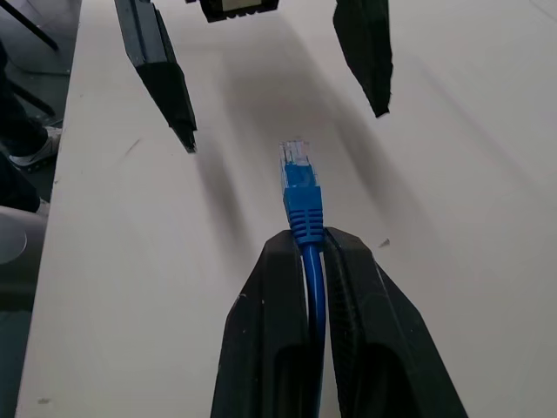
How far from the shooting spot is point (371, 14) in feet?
0.42

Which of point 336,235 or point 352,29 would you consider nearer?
point 336,235

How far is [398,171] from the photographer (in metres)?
0.20

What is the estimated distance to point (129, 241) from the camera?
17.5cm

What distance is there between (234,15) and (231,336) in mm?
161

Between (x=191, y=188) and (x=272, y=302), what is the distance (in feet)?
0.46

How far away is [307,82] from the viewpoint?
0.24 m

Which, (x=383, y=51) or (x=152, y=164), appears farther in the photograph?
(x=152, y=164)

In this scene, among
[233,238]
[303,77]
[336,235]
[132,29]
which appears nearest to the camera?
[336,235]

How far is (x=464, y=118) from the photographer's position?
0.22 meters

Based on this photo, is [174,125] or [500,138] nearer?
[174,125]

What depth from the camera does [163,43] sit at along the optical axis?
4.76 inches

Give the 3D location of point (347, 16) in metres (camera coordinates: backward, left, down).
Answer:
(-0.138, -0.030, -0.079)

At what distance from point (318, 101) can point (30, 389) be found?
0.713ft

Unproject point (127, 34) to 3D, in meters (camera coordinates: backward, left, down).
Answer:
(-0.122, 0.053, -0.063)

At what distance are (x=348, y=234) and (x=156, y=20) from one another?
10.4 centimetres

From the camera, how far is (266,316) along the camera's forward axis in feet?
0.21

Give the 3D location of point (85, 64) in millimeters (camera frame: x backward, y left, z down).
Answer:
(-251, 140, -109)

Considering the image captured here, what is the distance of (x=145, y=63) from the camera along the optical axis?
0.12m

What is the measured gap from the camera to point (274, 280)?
0.226ft

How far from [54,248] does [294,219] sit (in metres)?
0.14

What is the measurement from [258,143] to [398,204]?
0.09 metres

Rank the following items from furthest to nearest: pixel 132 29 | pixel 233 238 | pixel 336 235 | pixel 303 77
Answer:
1. pixel 303 77
2. pixel 233 238
3. pixel 132 29
4. pixel 336 235
